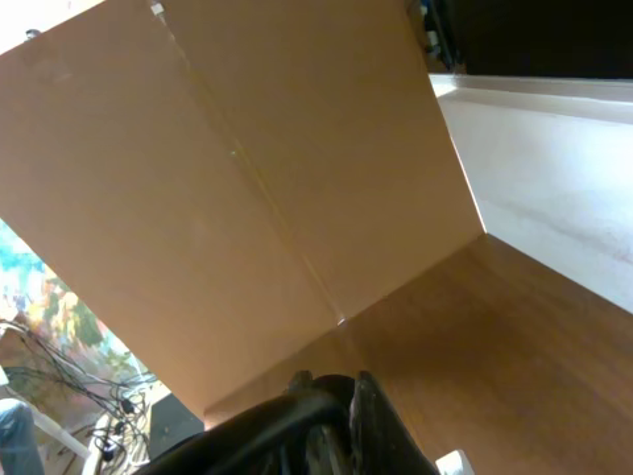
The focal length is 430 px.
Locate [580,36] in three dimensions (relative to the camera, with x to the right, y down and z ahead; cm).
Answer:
(36.7, -27.9, 57.1)

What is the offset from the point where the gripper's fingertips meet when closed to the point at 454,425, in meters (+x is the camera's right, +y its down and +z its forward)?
(0.220, 0.271, 0.589)

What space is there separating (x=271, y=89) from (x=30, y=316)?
216.2cm

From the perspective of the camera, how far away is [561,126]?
23.90 inches

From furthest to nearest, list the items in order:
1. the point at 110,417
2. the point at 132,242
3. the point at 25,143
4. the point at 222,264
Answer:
the point at 110,417, the point at 222,264, the point at 132,242, the point at 25,143

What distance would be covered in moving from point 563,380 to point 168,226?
0.741m

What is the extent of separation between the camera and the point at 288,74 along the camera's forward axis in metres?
0.800

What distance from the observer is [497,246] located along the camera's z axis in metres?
0.984

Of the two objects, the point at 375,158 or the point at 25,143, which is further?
the point at 375,158

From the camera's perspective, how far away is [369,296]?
3.337 feet

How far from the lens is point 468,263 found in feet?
3.230

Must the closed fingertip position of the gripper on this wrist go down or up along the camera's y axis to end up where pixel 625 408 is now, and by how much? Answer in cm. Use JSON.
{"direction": "down", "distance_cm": 20.8}

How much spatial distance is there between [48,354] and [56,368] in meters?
0.087

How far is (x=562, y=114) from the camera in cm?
59.3

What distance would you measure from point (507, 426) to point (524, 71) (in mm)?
579

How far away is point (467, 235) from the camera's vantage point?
103.6cm

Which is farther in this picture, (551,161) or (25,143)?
(25,143)

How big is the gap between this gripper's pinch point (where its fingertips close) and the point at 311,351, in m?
0.927

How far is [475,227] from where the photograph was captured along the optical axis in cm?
103.5

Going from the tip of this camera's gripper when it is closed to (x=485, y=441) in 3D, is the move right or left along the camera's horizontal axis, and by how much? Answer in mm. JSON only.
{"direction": "right", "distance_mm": 255}

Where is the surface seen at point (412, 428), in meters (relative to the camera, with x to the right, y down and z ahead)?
(0.163, 0.323, 0.718)

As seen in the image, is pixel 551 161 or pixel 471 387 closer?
pixel 551 161

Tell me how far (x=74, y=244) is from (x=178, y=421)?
1599 mm

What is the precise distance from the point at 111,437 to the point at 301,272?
1.949m

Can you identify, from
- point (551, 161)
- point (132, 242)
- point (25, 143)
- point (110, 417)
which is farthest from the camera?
point (110, 417)

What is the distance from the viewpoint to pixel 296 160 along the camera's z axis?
0.858 meters

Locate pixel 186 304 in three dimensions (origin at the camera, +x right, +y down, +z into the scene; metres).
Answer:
(-0.268, 0.138, 0.903)
